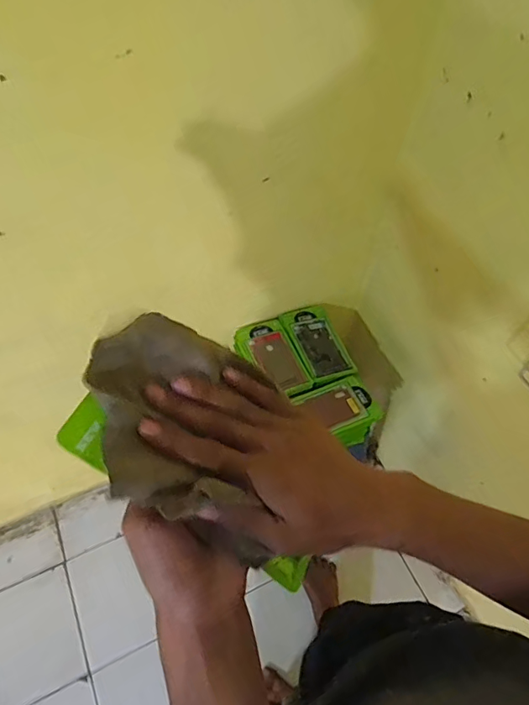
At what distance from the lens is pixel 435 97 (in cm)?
79.4

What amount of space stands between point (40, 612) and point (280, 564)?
117.5 centimetres

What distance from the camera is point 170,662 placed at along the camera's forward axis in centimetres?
30.8

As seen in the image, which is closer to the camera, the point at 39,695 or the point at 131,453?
the point at 131,453

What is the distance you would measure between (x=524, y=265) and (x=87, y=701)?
1405 millimetres

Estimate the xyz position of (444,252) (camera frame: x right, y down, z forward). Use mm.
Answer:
(344, -190, 894)

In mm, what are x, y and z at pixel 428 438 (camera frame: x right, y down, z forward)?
(415, 218, 1182)

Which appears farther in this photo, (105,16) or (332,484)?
(105,16)

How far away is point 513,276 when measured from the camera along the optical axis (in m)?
0.773

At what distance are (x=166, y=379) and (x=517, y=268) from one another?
657mm

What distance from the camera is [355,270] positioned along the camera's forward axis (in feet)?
3.885

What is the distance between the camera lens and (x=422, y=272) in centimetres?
98.5

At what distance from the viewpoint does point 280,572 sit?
348mm

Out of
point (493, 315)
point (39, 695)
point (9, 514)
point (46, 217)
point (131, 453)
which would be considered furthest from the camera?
point (9, 514)

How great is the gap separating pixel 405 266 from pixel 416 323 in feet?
0.449

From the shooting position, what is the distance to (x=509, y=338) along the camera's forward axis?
0.813 metres

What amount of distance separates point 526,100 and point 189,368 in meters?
0.640

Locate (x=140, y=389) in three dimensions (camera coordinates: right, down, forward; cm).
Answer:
(-8.7, 2.6, 33.5)

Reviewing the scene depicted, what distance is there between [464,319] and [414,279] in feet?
0.514

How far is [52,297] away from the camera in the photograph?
0.818 m

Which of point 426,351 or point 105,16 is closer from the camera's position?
point 105,16

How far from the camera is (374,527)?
315 mm

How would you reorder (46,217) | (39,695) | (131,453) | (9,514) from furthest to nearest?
(9,514), (39,695), (46,217), (131,453)
